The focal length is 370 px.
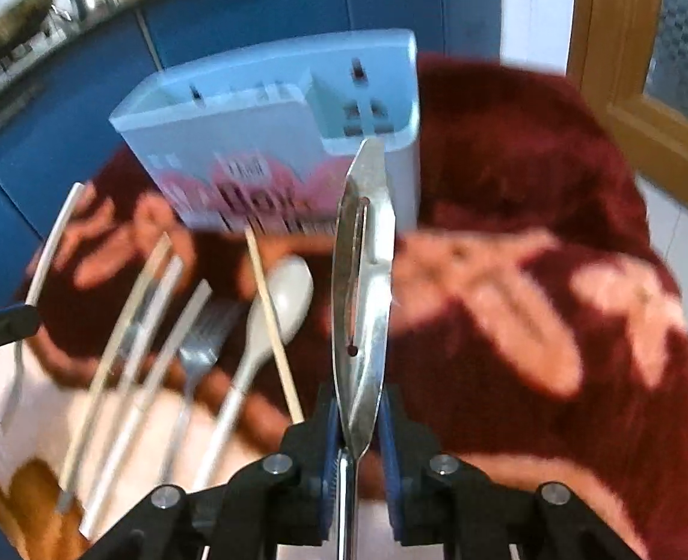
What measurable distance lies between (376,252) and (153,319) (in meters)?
0.157

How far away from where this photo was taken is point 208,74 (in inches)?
8.48

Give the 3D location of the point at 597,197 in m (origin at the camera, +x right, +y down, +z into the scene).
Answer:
(0.185, -0.064, 0.220)

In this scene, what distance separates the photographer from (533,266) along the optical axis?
191mm

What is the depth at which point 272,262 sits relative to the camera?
0.230 meters

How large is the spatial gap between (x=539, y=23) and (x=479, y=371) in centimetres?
145.4

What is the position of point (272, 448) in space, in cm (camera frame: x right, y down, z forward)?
(-3.4, 7.9, 15.9)

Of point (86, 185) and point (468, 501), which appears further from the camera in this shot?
point (86, 185)

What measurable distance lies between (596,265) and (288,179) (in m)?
0.190

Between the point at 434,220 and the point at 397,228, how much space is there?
0.038m

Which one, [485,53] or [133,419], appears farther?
[485,53]

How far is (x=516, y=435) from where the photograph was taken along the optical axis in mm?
143

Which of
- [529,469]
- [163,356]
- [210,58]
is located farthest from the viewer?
[210,58]

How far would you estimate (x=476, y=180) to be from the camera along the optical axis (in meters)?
0.256

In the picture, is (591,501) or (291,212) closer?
(591,501)

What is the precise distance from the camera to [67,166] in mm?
531

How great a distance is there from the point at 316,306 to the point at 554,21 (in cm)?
143.3

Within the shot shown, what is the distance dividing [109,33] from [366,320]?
0.697 m

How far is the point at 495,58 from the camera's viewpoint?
120.9cm

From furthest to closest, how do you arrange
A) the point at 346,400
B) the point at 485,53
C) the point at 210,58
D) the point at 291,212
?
the point at 485,53
the point at 210,58
the point at 291,212
the point at 346,400

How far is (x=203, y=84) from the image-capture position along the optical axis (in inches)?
8.77

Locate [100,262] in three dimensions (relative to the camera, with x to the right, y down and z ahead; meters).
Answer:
(-0.208, -0.017, 0.266)

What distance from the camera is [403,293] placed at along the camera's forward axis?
7.86 inches
